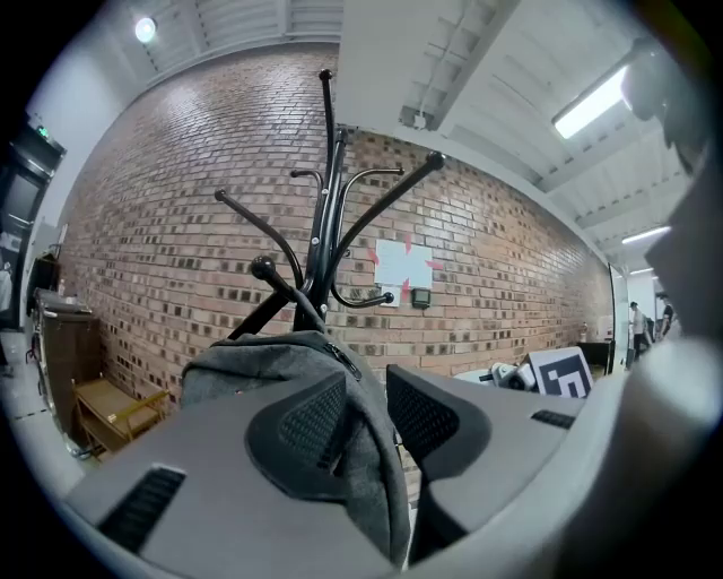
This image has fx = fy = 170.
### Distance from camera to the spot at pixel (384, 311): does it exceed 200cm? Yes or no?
No

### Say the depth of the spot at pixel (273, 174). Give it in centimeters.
~74.7cm

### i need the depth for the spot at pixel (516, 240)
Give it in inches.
~39.6in

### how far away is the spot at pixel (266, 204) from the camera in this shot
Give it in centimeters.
~72.2cm

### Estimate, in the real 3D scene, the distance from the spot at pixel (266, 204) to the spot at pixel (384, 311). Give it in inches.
~30.5in

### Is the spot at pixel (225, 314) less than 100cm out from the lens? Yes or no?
Yes

